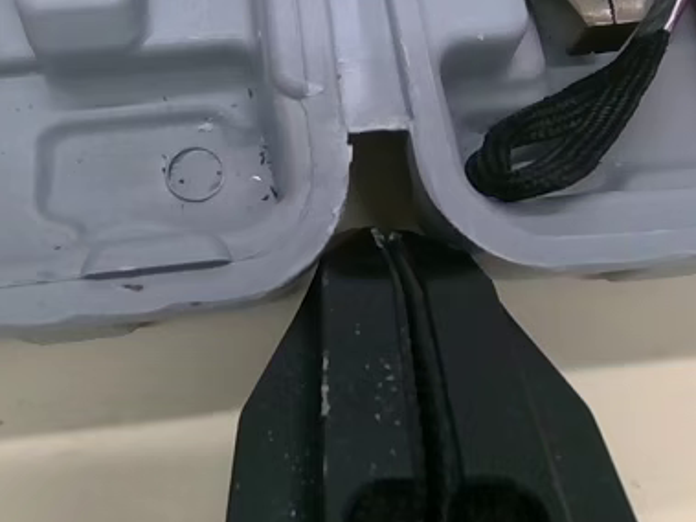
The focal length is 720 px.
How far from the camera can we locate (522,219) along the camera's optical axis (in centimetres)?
8.1

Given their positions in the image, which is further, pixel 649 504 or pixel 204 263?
pixel 649 504

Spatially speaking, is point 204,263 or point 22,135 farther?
point 22,135

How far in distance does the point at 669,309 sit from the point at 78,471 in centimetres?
8.4

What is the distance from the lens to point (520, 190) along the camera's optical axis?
0.276 ft

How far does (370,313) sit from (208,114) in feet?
0.135

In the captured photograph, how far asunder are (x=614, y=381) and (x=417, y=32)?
0.055 m

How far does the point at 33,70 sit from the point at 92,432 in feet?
0.164

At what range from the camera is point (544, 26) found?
0.103 meters

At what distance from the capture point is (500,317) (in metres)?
0.077

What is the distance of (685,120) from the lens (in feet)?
0.351

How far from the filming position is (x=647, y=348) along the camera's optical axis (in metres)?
0.104

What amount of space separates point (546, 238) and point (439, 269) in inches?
0.49

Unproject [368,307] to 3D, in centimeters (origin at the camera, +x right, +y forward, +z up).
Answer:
(0.2, 7.7, -0.5)

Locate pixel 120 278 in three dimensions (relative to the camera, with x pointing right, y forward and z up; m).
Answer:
(-0.024, 0.075, -0.002)

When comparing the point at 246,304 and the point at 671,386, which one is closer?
the point at 246,304

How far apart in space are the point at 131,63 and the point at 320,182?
0.114ft

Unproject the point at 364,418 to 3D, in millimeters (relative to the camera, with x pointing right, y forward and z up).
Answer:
(1, 64, -14)

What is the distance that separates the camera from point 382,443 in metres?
0.062

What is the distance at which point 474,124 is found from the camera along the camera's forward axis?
10.1 cm

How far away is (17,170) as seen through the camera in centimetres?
9.6
